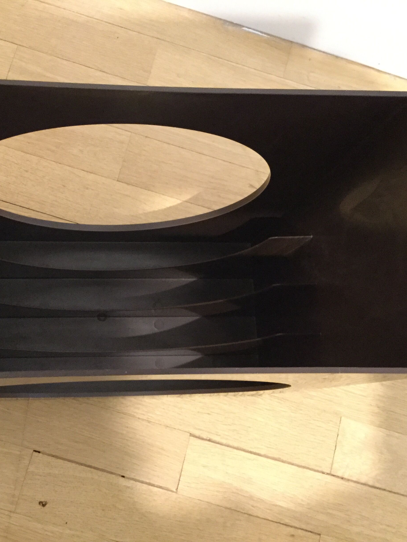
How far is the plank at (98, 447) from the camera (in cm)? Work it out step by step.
Endpoints: (26, 412), (183, 460)
Actual size ~ 17.7 cm
Apparent size = sqrt((183 - 26)**2 + (460 - 412)**2) = 164 px
Focal length ~ 650 px
Depth = focal length * actual size / apparent size = 650 * 17.7 / 164 = 70.2 cm
